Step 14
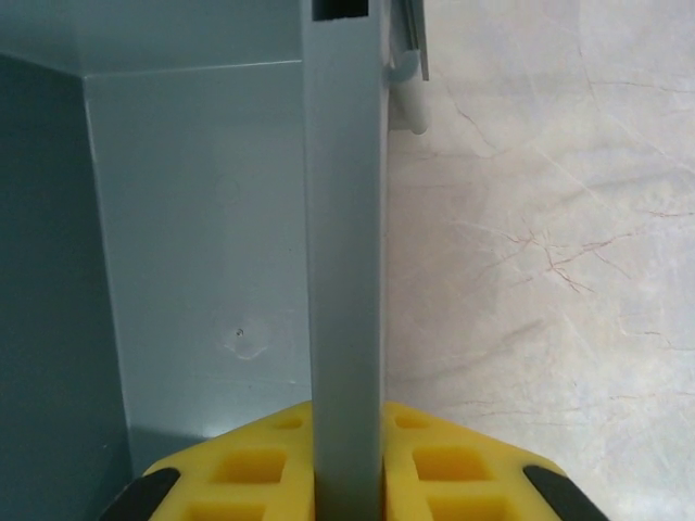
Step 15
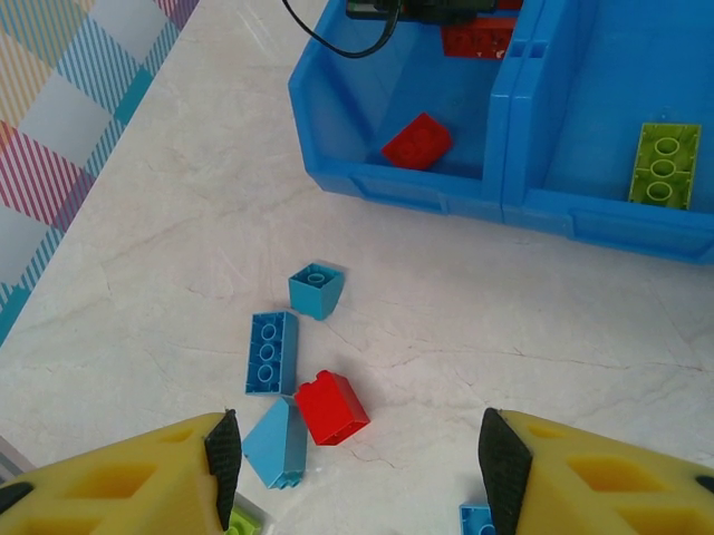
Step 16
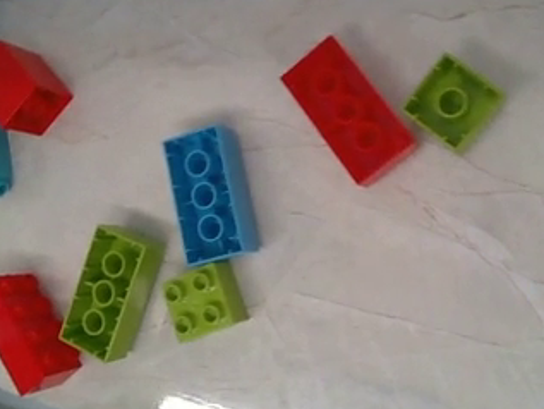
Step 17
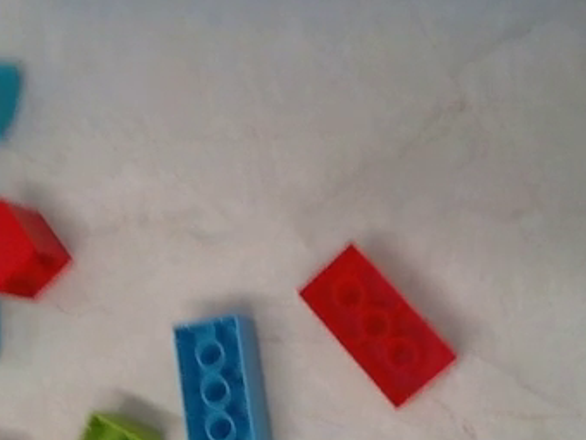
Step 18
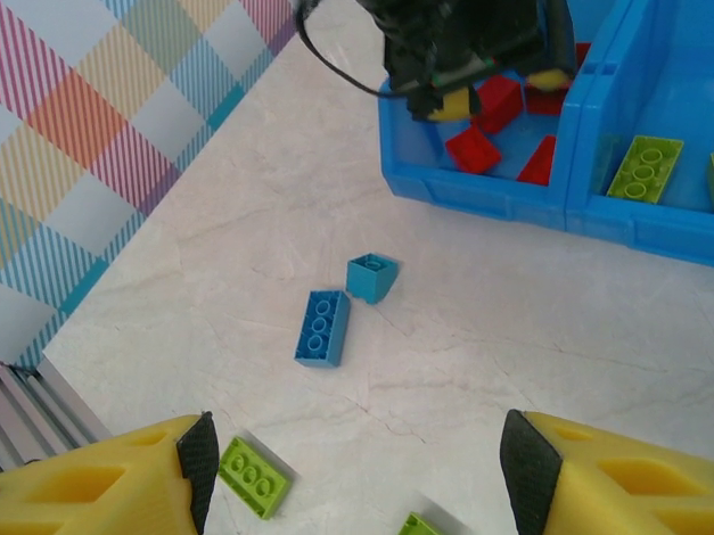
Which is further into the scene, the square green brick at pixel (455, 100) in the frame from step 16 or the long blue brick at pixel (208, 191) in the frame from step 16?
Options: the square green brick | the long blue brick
the long blue brick
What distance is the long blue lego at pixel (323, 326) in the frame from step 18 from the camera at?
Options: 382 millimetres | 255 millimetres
382 millimetres
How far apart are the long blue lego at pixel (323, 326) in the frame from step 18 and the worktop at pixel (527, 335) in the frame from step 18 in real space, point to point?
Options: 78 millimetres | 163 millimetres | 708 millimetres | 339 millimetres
163 millimetres
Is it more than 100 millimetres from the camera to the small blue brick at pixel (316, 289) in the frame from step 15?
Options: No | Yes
Yes
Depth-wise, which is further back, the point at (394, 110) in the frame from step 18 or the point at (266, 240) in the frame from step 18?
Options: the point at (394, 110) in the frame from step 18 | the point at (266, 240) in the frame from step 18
the point at (266, 240) in the frame from step 18
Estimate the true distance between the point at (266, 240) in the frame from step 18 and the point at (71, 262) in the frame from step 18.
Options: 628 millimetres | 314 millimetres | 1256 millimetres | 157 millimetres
314 millimetres
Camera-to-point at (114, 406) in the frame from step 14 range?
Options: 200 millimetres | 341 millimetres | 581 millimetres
200 millimetres
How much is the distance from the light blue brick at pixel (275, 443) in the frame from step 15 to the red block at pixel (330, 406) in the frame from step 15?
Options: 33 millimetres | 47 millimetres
47 millimetres
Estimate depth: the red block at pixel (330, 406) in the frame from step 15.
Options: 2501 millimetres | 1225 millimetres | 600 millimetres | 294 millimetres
294 millimetres
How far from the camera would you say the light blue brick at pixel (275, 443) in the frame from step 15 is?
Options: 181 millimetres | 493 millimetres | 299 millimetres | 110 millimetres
299 millimetres
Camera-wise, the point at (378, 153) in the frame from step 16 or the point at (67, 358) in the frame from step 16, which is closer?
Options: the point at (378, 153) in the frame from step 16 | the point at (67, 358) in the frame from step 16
the point at (378, 153) in the frame from step 16
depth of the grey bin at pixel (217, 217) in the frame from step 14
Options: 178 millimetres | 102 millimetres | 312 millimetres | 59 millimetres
178 millimetres
